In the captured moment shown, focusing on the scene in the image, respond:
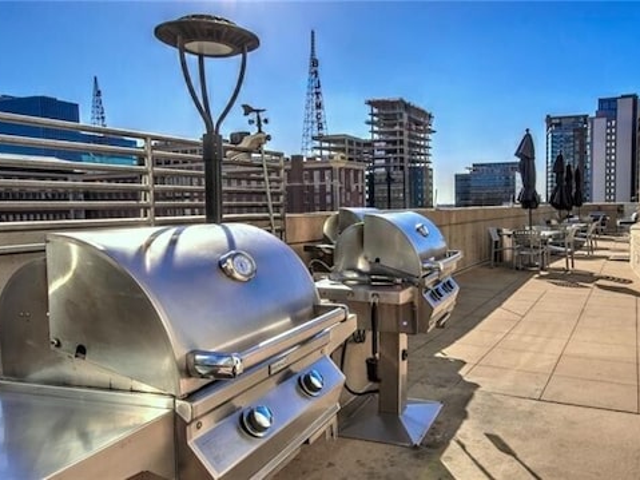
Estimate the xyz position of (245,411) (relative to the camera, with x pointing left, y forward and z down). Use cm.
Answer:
(21, 149, 49)

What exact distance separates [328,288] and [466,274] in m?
7.52

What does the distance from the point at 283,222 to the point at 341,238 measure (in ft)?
3.04

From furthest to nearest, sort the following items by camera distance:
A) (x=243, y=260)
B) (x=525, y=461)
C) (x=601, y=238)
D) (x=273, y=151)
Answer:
1. (x=601, y=238)
2. (x=273, y=151)
3. (x=525, y=461)
4. (x=243, y=260)

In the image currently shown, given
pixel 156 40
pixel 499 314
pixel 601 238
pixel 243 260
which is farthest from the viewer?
pixel 601 238

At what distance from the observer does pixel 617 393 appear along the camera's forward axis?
3.90m

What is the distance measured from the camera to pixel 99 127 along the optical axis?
9.93 feet

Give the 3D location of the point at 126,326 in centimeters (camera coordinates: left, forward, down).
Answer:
(50, 138, 23)

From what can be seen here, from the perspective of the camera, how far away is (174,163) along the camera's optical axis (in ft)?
12.5

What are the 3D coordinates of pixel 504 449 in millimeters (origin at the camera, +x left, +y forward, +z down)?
(-1114, 3087, 1266)

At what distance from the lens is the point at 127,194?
3.41 m

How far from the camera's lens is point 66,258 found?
4.86ft

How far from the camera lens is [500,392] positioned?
3995 mm

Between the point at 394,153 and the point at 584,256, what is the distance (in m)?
18.8

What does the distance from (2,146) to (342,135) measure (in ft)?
89.1

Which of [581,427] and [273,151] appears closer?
[581,427]

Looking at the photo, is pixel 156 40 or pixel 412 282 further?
pixel 412 282

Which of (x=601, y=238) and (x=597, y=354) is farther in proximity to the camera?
(x=601, y=238)

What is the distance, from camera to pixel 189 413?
131 centimetres

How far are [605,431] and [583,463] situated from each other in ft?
1.74

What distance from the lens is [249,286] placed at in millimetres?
1665

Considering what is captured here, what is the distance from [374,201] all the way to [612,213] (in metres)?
13.7

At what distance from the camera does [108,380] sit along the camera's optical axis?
1439 millimetres
